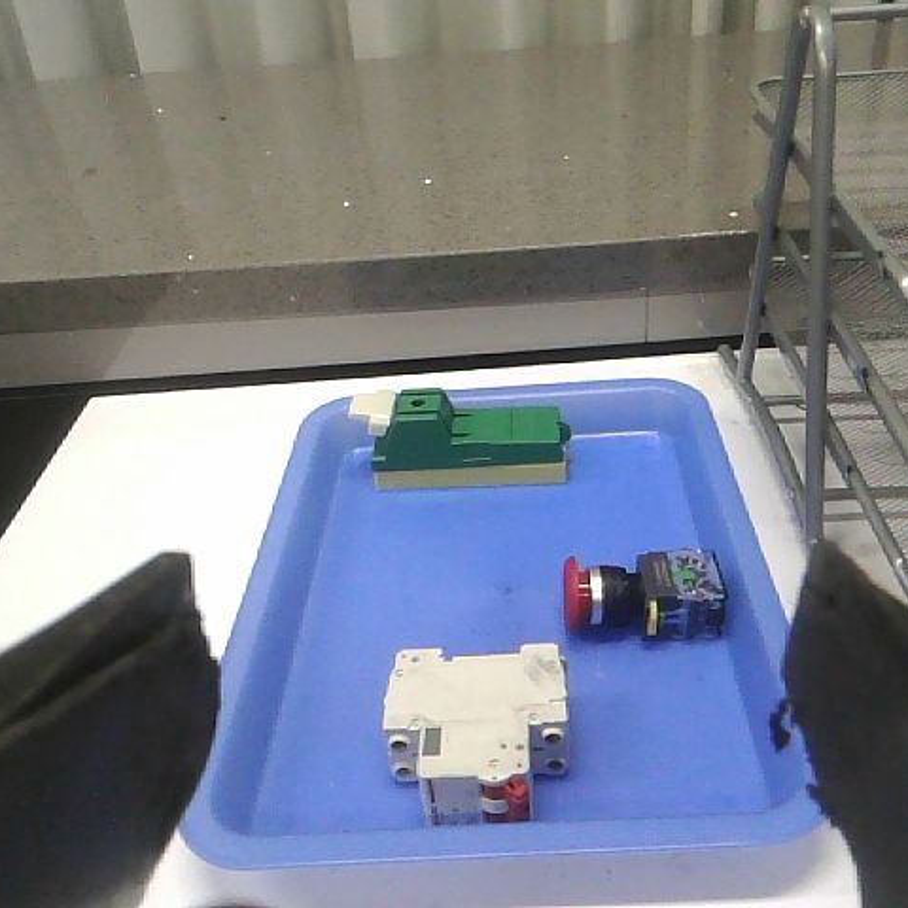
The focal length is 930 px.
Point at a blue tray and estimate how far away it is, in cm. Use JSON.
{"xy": [367, 572], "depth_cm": 51.2}
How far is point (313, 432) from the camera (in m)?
0.580
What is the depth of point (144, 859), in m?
0.093
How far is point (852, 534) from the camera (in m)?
0.514
